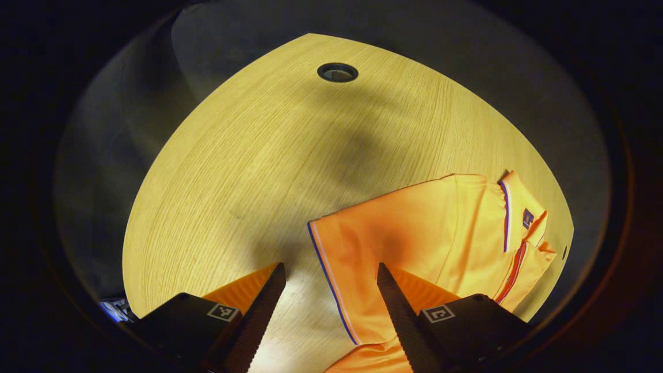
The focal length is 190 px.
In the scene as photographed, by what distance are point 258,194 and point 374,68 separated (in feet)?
0.857

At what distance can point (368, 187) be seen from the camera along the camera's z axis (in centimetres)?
16.7

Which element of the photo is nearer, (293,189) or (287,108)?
(293,189)

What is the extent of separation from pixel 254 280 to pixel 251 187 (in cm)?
9.6

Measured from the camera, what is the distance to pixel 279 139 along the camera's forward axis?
7.09 inches

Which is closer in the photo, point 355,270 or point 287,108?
point 355,270

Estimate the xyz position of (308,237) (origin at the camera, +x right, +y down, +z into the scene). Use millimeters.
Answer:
(-20, 50, 153)

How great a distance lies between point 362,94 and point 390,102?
3.6cm

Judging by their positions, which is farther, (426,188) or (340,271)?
(426,188)

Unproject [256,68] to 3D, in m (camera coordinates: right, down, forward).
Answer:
(-0.118, -0.215, 0.220)

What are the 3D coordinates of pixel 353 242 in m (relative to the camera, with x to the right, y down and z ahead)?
(0.019, 0.055, 0.151)

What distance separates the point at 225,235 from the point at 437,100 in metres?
0.326

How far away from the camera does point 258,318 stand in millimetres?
75

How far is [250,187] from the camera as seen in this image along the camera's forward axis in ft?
0.538

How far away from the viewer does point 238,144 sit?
0.178 meters

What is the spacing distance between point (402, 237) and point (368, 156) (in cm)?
9.3

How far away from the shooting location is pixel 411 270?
0.144 meters

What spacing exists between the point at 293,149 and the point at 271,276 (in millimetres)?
132

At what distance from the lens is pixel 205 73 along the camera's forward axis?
0.863ft

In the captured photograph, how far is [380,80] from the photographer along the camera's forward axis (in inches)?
8.44

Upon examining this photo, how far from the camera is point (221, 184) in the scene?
16.4 cm
